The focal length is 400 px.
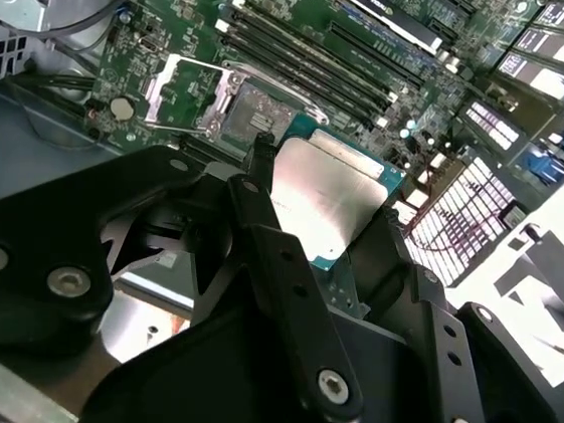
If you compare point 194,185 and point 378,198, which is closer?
point 194,185

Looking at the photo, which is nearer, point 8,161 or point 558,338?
point 8,161

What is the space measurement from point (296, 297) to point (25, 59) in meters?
0.391

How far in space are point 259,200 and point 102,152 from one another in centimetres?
31.0

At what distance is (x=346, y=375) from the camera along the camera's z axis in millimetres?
64

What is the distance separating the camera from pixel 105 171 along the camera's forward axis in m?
0.089

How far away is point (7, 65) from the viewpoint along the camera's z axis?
13.15 inches

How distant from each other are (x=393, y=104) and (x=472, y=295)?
0.172 m

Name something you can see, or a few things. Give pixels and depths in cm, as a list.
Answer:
- load plate (182,92): 34.9 cm

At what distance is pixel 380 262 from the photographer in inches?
5.28

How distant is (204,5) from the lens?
0.314 metres

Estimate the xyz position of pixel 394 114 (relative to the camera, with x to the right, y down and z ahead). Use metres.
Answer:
(0.097, -0.084, 0.342)

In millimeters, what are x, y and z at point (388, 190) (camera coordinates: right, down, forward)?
(38, -8, 143)

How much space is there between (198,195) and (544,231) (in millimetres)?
208

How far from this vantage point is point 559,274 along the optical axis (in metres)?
0.343

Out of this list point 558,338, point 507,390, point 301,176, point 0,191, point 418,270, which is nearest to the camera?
point 507,390

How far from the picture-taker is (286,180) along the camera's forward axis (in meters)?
0.142

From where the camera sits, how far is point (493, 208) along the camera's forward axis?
0.884ft
